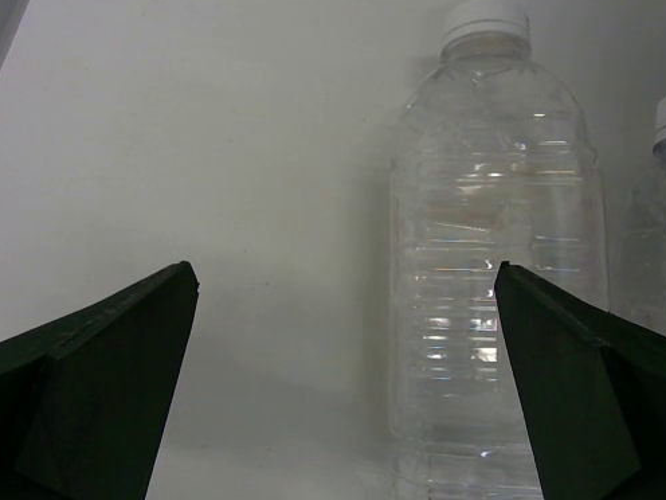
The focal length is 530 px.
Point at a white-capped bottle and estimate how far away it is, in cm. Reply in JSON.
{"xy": [498, 182], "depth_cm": 20.4}
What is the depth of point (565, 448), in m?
0.102
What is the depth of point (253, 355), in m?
0.260
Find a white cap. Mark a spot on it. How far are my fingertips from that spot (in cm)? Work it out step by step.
Where the fingertips would meet: at (343, 275), depth ≈ 14.9 cm
White cap: at (489, 14), depth ≈ 22.1 cm
Ahead = object depth − fingertip depth = 22.1 − 14.9 = 7.2 cm
Right of the fingertips ≈ 5.8 cm
Down from the fingertips ≈ -10.1 cm
Distance = √(ahead² + right² + down²) = √(7.2² + 5.8² + (-10.1)²) = 13.7 cm
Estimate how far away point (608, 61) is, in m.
0.268
